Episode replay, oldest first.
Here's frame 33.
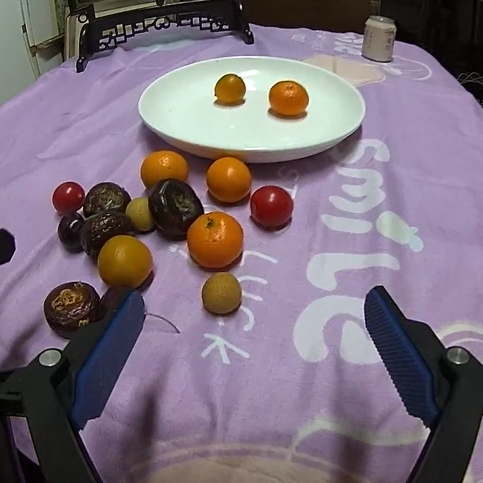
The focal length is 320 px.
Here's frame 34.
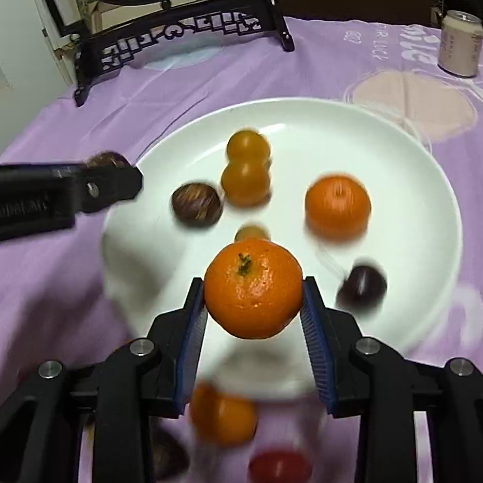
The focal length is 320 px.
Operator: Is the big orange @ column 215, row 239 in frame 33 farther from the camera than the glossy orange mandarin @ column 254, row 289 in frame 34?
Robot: Yep
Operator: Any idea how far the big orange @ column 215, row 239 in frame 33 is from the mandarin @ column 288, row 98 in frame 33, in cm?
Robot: About 20.4 centimeters
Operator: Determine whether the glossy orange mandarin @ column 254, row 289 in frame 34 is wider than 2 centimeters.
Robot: Yep
